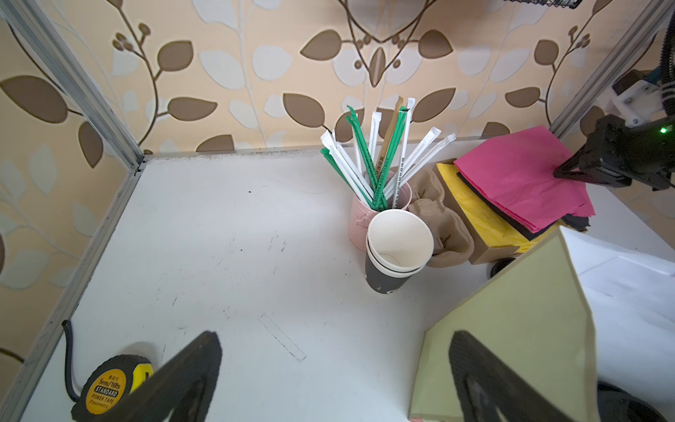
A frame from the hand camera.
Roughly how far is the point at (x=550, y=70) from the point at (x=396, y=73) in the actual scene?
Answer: 40.1 centimetres
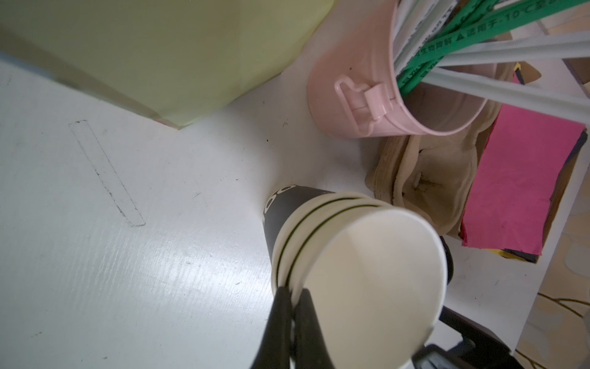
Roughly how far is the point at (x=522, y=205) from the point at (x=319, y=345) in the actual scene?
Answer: 40.0 centimetres
